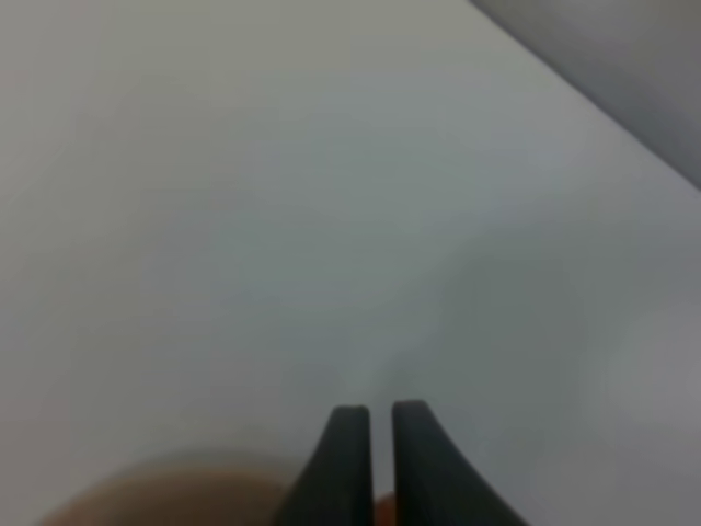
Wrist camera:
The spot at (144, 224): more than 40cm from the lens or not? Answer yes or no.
No
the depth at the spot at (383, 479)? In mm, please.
About 184mm from the camera.
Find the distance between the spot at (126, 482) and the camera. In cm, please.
About 17.4cm from the camera.
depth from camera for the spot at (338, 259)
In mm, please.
About 199mm from the camera.
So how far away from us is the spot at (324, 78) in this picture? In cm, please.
21.4cm or so.
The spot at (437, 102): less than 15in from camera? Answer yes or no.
Yes
